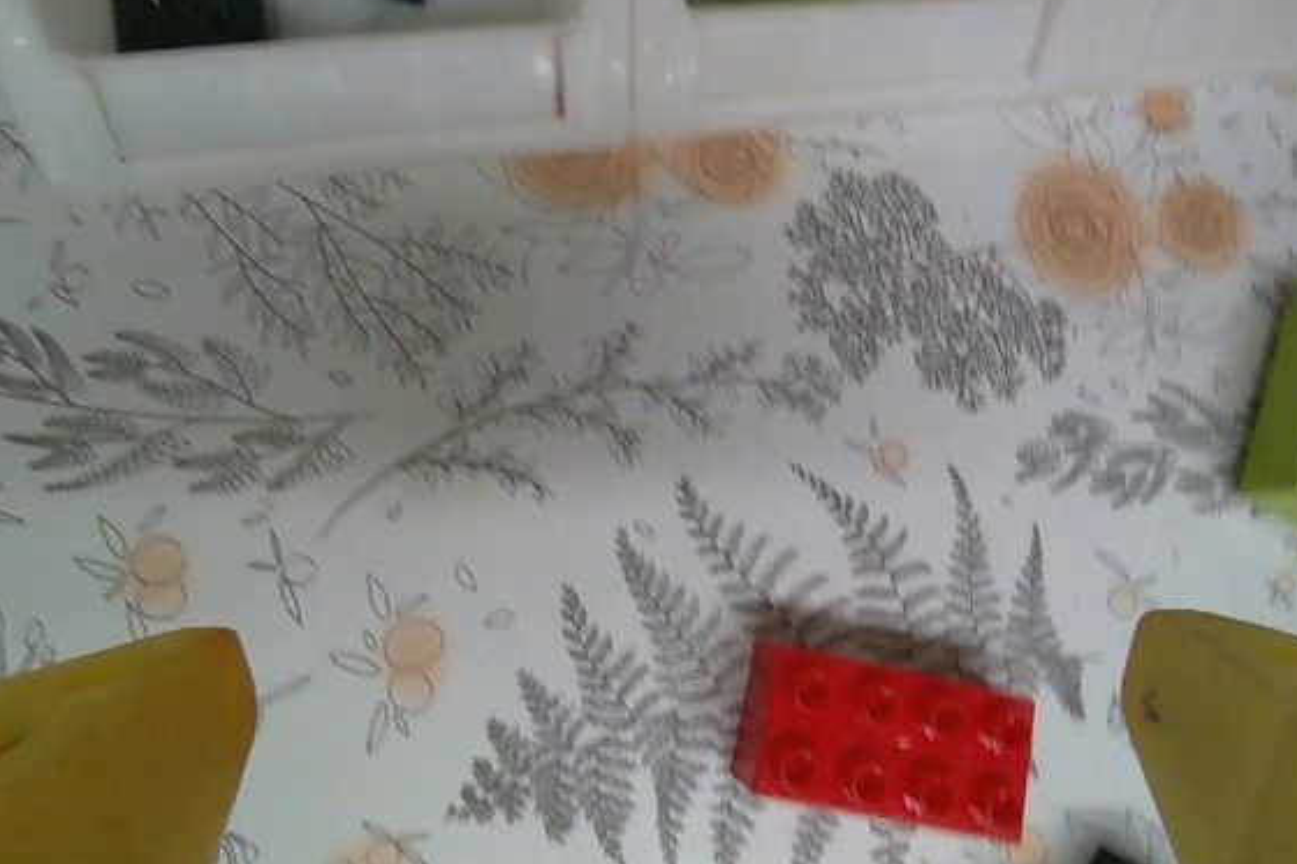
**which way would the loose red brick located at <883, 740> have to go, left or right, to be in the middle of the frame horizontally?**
left

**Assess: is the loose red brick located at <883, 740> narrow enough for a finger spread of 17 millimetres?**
no

